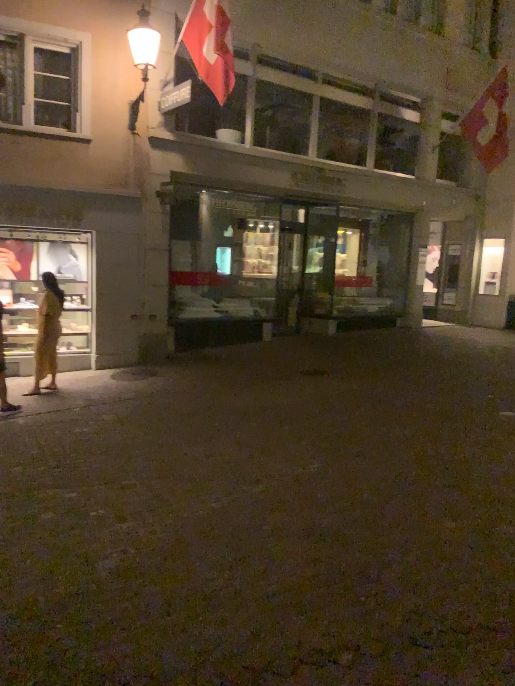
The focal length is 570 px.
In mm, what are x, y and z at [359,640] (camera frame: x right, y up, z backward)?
(433, -1285, -2406)

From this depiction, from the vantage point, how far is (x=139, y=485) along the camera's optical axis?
14.1 ft

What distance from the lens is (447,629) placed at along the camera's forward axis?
245cm

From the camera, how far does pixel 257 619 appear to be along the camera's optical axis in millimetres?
2590

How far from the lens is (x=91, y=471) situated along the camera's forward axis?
4609 millimetres

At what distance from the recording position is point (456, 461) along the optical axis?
4.50m

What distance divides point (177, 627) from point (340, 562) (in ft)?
3.09

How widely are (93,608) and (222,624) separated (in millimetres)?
648

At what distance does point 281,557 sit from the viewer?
312 centimetres

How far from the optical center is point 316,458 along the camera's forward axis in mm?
4750

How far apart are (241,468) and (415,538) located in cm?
165

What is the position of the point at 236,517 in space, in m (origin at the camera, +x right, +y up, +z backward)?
(-0.13, -1.16, -3.66)

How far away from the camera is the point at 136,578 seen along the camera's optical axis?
297 cm

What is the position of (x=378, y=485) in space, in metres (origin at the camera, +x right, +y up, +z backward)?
(0.87, -1.07, -4.11)

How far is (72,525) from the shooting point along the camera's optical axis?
12.0ft
